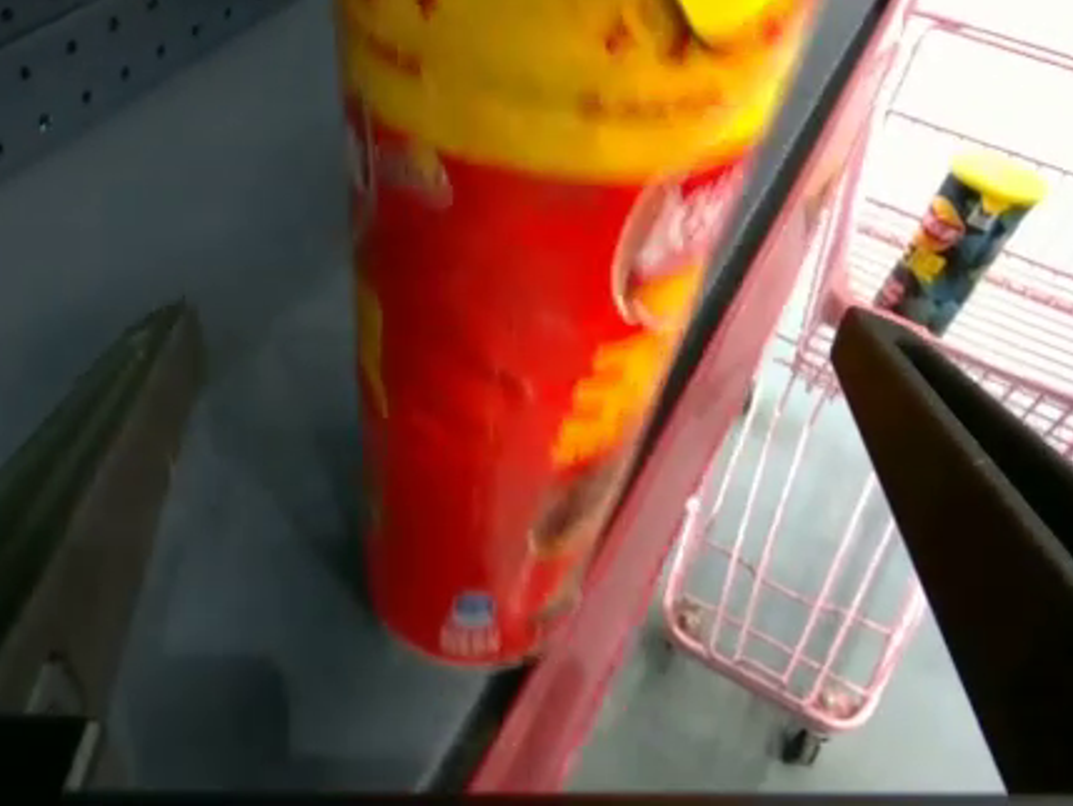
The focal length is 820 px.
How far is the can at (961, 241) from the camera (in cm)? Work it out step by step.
Physical size ≈ 5.6 cm
Endpoints: (925, 221), (992, 259)
Size in pixels = √((992 − 925)² + (259 − 221)²) = 77 px
Depth = focal length × physical size ÷ size in pixels = 820 × 5.6 ÷ 77 = 59.6 cm
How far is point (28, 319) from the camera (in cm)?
30.5
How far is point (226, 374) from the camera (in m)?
0.292
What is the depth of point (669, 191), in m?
0.117
